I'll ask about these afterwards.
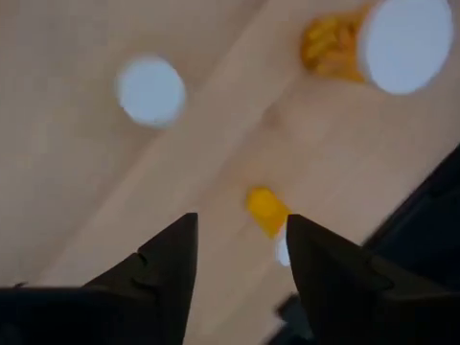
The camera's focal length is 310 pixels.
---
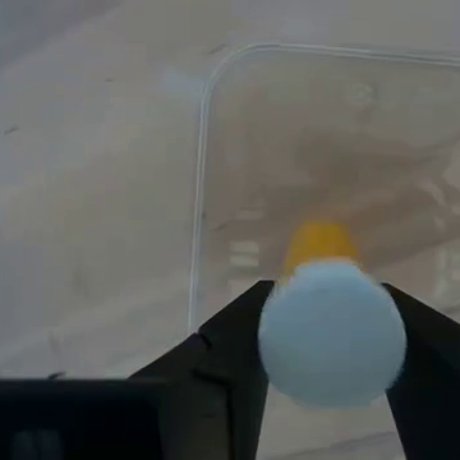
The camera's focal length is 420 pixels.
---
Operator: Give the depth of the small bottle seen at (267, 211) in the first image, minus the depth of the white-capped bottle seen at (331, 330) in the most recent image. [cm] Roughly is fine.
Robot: 14 cm
